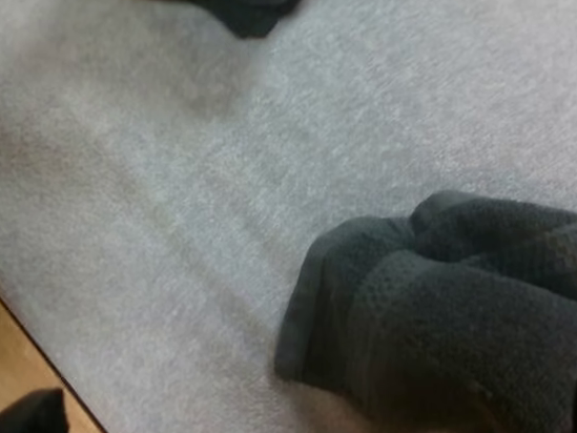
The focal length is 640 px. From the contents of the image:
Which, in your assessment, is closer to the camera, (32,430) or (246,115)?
(32,430)

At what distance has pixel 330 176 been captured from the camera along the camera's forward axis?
0.417 metres

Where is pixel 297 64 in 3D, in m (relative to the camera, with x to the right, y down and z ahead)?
(0.006, -0.104, 0.437)

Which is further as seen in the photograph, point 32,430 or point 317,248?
point 317,248

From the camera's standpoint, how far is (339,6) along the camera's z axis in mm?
444

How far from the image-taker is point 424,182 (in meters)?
0.412

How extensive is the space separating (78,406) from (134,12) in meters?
0.269

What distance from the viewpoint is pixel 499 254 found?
355mm

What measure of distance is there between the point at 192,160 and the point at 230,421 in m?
0.169

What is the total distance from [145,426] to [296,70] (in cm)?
24.9

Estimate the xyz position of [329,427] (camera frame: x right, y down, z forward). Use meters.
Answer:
(0.024, 0.125, 0.382)

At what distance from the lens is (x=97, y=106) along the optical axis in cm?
44.1

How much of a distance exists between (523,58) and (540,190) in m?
0.091

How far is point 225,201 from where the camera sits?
0.418 meters

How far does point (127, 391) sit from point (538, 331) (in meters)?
0.246

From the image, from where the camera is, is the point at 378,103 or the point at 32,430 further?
the point at 378,103

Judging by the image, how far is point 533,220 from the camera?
350mm

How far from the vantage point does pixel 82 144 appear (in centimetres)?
43.5

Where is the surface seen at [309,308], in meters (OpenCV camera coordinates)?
(0.013, 0.056, 0.392)

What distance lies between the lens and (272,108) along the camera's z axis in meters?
0.431

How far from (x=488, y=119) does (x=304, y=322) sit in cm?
17.7
